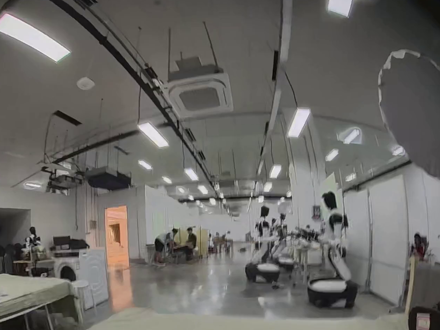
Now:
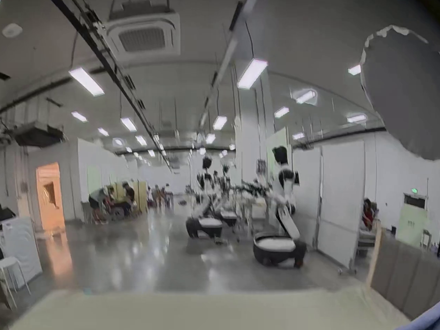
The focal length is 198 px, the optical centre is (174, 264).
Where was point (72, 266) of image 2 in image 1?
[132, 299]
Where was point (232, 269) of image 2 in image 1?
[286, 310]
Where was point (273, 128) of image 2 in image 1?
[324, 173]
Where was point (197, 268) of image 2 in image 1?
[254, 309]
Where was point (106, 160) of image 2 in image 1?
[170, 206]
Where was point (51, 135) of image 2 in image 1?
[120, 181]
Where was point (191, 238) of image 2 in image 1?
[249, 282]
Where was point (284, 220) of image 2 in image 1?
[336, 262]
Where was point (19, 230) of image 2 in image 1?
[92, 260]
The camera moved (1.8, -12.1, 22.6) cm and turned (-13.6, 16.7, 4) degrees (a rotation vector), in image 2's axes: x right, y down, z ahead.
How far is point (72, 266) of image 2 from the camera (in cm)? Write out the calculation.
In image 1: (132, 299)
Lens distortion: too large to triangulate
Estimated depth ~ 284.2 cm
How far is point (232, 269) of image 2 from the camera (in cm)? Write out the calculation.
In image 1: (286, 310)
Lens distortion: too large to triangulate
Estimated depth ~ 248.6 cm
